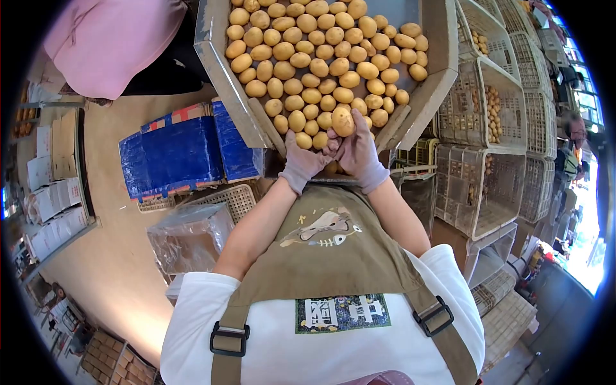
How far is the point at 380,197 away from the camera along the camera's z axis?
1.169 feet

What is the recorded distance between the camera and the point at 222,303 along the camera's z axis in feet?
0.655

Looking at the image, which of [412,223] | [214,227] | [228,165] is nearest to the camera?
[412,223]

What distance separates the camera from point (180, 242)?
87.7cm

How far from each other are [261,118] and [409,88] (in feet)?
1.335

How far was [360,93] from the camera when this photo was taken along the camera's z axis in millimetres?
452

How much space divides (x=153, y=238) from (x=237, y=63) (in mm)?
931

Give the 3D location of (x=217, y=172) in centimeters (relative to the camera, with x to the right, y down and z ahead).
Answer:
(-45.1, -9.8, 90.1)

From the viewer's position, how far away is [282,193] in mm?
398

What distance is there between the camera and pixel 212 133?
0.861 meters

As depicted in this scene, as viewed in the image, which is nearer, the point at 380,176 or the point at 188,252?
the point at 380,176

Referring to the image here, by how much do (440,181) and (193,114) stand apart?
1.218m

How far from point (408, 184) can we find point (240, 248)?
0.795m

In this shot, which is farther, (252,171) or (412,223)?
(252,171)

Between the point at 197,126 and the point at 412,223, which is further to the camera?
the point at 197,126

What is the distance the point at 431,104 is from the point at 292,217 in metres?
0.411

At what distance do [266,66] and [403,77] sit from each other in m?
0.352

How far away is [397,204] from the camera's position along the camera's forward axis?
1.135 ft

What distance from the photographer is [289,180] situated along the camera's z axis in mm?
408

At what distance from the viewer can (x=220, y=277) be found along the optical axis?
0.247 metres

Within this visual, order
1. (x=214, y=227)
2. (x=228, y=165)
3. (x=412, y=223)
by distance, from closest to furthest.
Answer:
(x=412, y=223)
(x=214, y=227)
(x=228, y=165)

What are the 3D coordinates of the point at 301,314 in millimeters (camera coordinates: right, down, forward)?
(-8, 127, 179)

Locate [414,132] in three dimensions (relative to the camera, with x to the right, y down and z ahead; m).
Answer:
(0.242, -0.138, 0.394)
